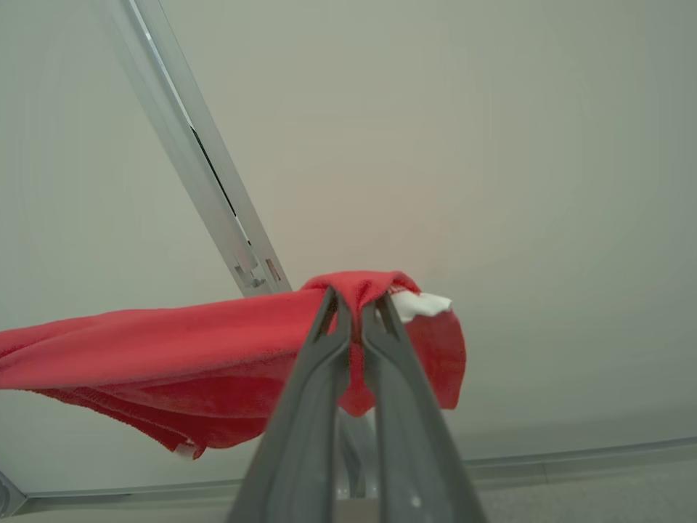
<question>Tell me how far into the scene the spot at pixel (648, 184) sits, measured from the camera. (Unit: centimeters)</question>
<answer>36.7 cm</answer>
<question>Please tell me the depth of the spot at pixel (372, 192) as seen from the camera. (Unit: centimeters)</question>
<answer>42.0 cm</answer>
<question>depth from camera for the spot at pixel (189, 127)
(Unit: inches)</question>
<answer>16.8 in</answer>
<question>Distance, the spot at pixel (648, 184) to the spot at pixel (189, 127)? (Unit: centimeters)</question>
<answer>51.0 cm</answer>
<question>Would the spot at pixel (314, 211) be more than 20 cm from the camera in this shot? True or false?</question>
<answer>true</answer>
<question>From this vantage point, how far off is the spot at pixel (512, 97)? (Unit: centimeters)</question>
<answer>35.9 cm</answer>
